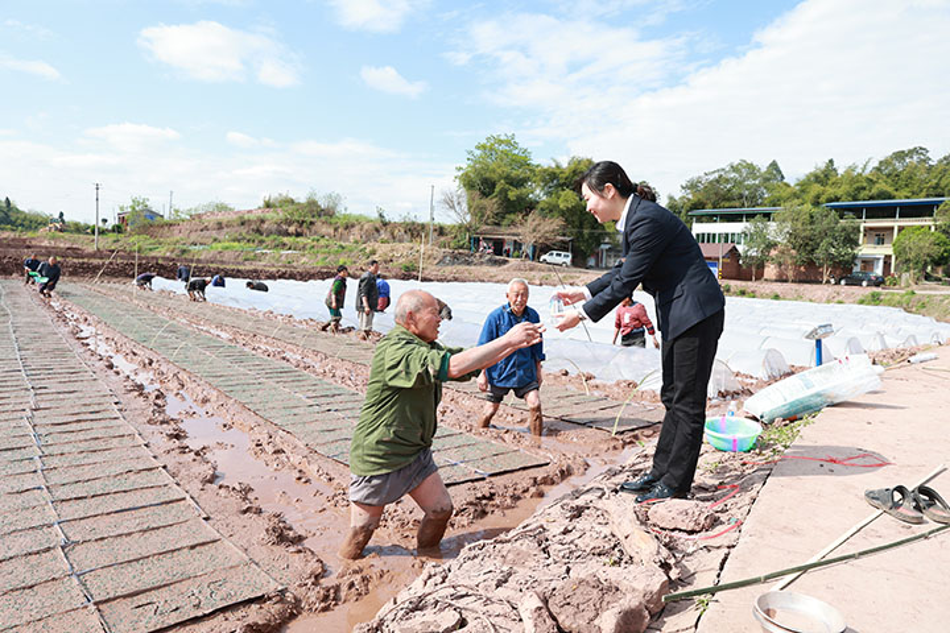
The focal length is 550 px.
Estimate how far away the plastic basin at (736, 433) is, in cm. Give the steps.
Endpoints: (704, 431), (761, 434)
True size: about 36.7 cm
Size in pixels = sqrt((761 - 704)^2 + (434 - 431)^2) = 57 px
Depth = focal length * true size / size in pixels = 550 * 36.7 / 57 = 354.1 cm
